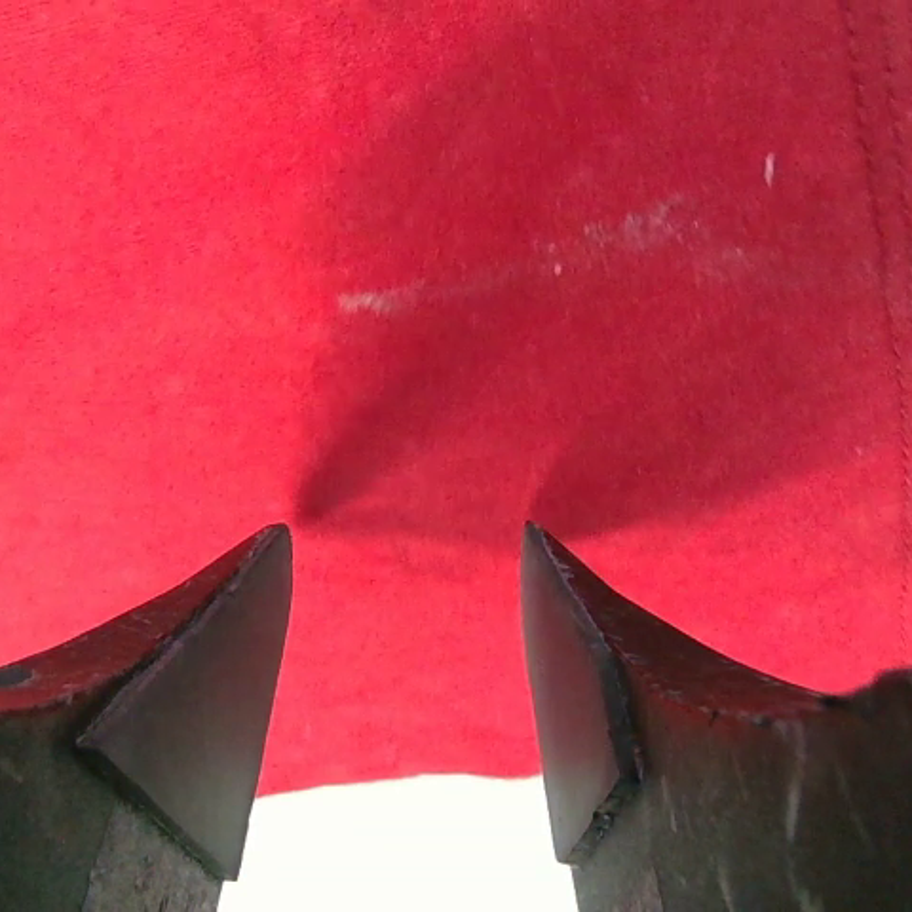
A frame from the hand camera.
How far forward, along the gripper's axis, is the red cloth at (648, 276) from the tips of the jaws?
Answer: 1.7 centimeters or so.
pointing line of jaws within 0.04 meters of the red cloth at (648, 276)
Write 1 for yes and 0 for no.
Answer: 0
